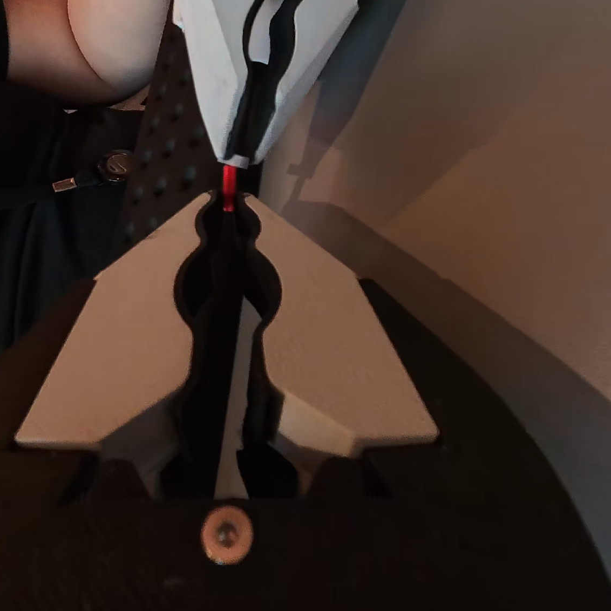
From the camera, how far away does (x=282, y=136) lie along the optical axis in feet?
0.578

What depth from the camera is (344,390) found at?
0.077 m

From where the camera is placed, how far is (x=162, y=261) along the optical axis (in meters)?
0.096

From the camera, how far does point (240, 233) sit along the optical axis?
12.3 cm

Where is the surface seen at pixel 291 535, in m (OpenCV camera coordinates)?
(-0.003, 0.025, 0.056)

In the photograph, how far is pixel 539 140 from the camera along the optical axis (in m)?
0.113

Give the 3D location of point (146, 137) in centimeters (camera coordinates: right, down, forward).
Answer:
(-8.9, -9.5, 21.7)

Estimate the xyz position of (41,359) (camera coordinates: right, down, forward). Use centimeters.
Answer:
(-4.7, 0.9, 7.3)

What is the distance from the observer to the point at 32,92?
0.939 ft

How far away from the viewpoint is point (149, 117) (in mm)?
222

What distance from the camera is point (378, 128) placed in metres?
0.144

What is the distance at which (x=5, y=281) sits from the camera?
9.85 inches
